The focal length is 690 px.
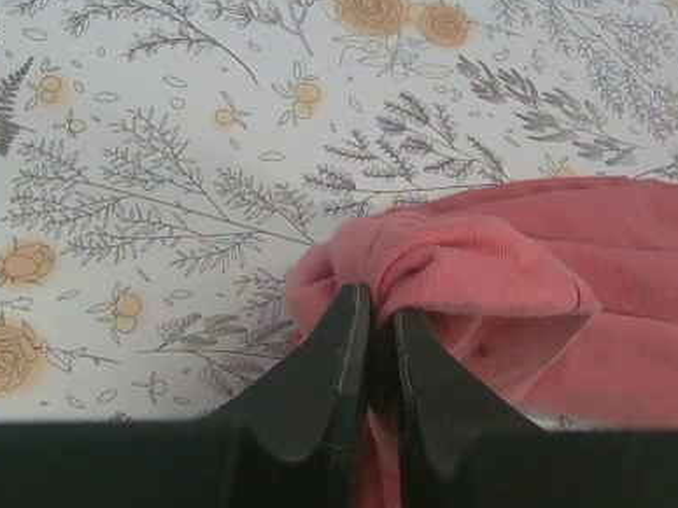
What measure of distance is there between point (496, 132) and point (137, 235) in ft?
0.598

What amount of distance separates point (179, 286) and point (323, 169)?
0.280 feet

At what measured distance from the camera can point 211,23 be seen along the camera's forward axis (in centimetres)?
33.8

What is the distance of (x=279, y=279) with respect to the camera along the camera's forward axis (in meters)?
0.308

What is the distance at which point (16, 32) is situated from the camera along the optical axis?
320 mm

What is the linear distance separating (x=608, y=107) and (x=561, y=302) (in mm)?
256

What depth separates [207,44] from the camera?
33.4 cm

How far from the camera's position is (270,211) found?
12.44 inches

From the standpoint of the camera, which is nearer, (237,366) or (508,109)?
(237,366)

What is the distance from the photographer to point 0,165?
0.990 ft

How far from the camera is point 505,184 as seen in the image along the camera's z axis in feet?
1.103

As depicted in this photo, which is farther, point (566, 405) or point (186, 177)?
point (186, 177)

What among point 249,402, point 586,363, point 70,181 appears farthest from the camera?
point 70,181

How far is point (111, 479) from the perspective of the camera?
0.033m

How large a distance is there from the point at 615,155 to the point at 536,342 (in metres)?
0.235

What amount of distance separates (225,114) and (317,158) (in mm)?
48

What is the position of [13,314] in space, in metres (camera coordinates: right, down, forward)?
(-0.131, 0.024, 0.285)

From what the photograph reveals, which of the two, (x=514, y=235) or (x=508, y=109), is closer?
(x=514, y=235)

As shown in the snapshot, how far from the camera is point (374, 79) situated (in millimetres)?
345

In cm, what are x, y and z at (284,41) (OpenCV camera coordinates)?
(-2.7, -10.7, 34.2)

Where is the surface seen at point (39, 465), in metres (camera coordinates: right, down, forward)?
(-0.014, 0.010, 0.034)

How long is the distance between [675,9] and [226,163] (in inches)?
11.22

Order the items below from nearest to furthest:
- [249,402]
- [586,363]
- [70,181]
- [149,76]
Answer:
[249,402] < [586,363] < [70,181] < [149,76]
